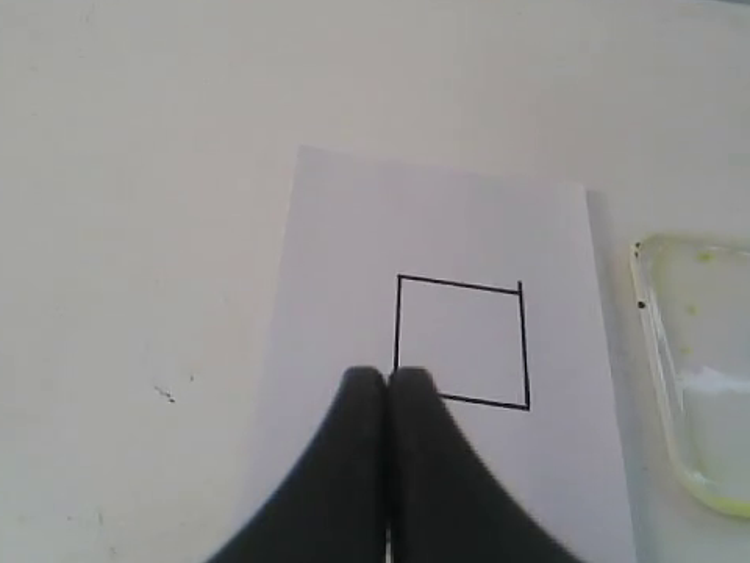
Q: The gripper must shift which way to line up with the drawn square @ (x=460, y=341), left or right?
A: Right, judging by the image.
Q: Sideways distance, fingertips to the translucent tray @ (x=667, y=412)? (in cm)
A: Roughly 17.5 cm right for the translucent tray @ (x=667, y=412).
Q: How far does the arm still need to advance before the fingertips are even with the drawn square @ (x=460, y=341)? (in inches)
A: Roughly 12.5 in ahead of the tips.
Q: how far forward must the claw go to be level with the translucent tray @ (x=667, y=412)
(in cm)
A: I'd say 29.6 cm.
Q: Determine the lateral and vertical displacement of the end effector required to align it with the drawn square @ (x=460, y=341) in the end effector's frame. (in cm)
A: The alignment correction needed for the drawn square @ (x=460, y=341) in gripper coordinates is 5.1 cm right and 16.6 cm down.
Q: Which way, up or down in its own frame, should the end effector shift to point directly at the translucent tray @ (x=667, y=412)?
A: To aim directly at the translucent tray @ (x=667, y=412), the end effector must shift, in its own frame, down.
